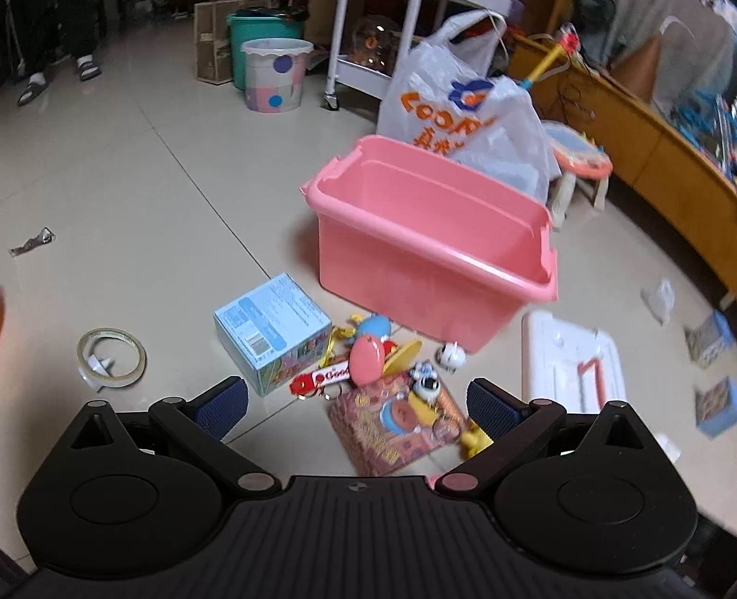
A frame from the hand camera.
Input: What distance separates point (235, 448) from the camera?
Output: ~31.0 cm
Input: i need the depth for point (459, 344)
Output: ~42.3 cm
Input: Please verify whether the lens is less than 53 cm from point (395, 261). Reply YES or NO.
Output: YES
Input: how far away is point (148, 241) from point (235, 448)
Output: ~34.5 cm
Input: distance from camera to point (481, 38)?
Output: ~53.4 cm
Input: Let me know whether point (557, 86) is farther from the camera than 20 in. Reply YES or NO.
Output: YES
